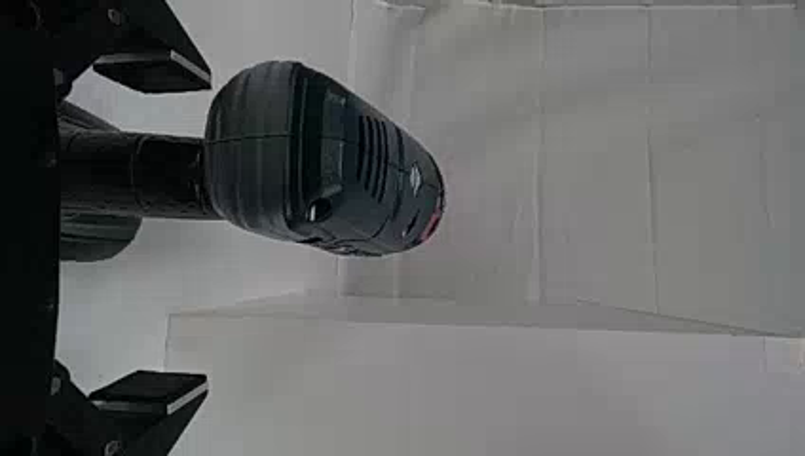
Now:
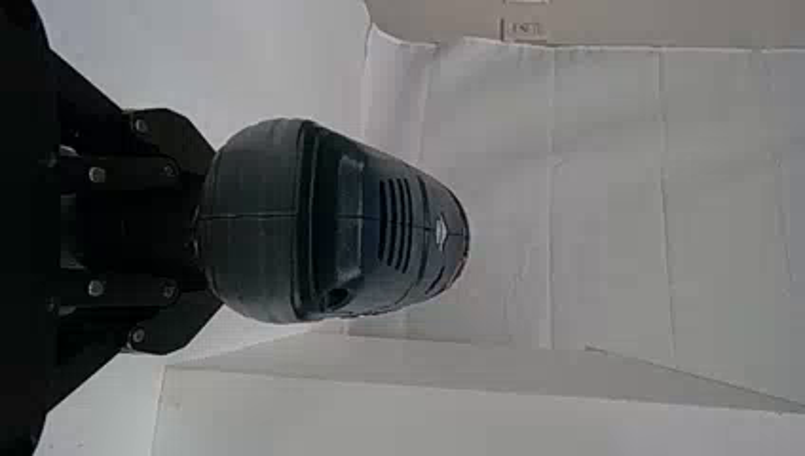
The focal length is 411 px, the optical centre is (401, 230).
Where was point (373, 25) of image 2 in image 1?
out of view
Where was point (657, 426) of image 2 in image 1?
[633, 350]
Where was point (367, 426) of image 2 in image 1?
[364, 361]
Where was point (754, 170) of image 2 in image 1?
[738, 128]
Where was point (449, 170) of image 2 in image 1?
[438, 135]
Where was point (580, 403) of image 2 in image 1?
[562, 333]
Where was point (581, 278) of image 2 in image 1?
[570, 238]
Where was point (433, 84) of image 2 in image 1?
[421, 49]
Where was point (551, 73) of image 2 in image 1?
[539, 34]
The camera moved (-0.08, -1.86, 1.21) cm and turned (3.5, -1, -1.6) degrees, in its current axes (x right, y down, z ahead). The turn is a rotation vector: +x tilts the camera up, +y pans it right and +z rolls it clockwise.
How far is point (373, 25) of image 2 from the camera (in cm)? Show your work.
Same point in image 1: out of view, so can't triangulate
Estimated depth ≈ 94.0 cm
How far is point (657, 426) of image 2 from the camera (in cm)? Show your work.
Same point in image 1: (633, 350)
Lens distortion: small
With the camera's turn undone = (633, 350) rotated by (-3.5, 1, 1.6) degrees = (644, 386)
Shift in y = 386 - 426 = -40 px
Pixels from centre = 386 - 230 = 156 px
Depth = (focal length × move down - pixels from centre × move ahead) / shift = (411 × (-1.86) - 156 × 1.21) / (-40) = (-764.46 - 188.76) / (-40) = -953.22 / (-40) = 23.8 cm
